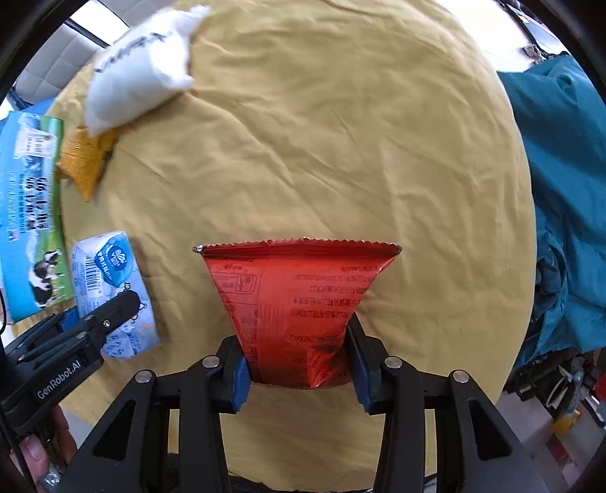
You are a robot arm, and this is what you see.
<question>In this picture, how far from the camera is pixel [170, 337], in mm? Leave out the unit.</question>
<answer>170</answer>
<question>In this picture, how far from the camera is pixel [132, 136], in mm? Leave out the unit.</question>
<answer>138</answer>
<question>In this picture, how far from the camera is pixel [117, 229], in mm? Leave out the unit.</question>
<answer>160</answer>
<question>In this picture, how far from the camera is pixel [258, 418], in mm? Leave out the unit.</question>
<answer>178</answer>
